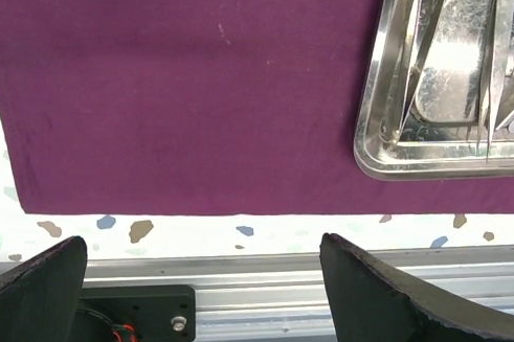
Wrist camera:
**Question:** Sideways distance, fingertips to the tray seen at column 377, row 116?
A: left 4 in
B: right 4 in
**Answer:** B

**Question:** Is the rail seen at column 230, row 278 within a radius of 20 in around the gripper fingertips?
A: No
B: Yes
**Answer:** B

**Question:** how far till the fingertips are even with the tray seen at column 377, row 116
A: 9 in
B: 19 in
C: 5 in
**Answer:** C

